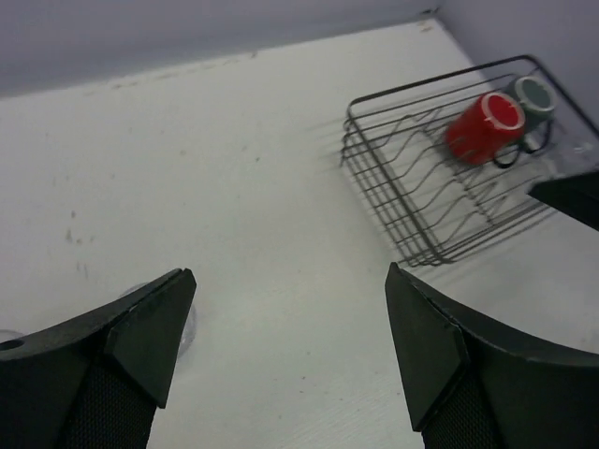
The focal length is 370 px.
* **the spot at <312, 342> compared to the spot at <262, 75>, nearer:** The spot at <312, 342>.
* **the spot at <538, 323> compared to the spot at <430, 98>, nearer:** The spot at <538, 323>.
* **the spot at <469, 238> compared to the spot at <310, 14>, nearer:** The spot at <469, 238>.
